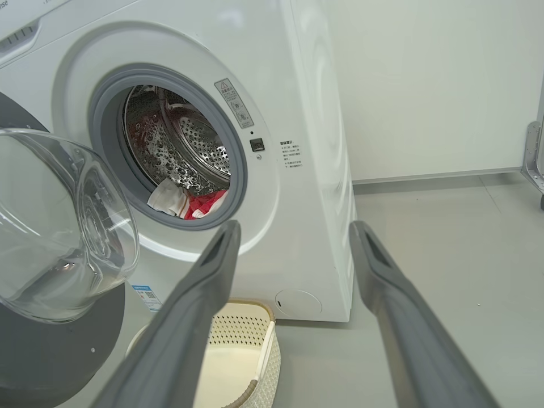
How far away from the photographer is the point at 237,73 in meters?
0.37

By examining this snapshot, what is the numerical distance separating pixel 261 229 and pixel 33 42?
481 millimetres

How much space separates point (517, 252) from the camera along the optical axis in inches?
26.14

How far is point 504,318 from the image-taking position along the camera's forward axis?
0.54 metres

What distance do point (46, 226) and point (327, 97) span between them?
1.575ft

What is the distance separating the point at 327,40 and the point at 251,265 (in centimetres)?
50.5

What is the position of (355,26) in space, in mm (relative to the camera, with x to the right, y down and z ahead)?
(228, -488, 754)

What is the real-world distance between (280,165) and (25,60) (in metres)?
0.46

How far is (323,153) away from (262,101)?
0.14 m

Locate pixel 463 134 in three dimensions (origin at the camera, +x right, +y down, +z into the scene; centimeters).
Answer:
(59.1, -21.5, 84.0)

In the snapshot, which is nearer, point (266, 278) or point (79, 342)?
point (79, 342)

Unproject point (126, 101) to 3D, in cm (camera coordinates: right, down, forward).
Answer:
(-27.7, -19.4, 53.7)

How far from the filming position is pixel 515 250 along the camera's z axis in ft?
2.20

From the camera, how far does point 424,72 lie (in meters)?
0.77

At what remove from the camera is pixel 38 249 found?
0.31m

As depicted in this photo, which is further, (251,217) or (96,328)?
(251,217)

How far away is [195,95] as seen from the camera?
419mm

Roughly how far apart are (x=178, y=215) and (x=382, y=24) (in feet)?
2.37

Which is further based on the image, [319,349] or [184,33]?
[319,349]

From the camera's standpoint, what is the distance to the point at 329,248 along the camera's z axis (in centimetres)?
49.6

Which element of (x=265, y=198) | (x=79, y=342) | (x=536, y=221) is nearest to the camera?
(x=79, y=342)

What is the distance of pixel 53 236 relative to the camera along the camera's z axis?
1.075 feet

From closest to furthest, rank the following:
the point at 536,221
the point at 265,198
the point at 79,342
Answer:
the point at 79,342
the point at 265,198
the point at 536,221
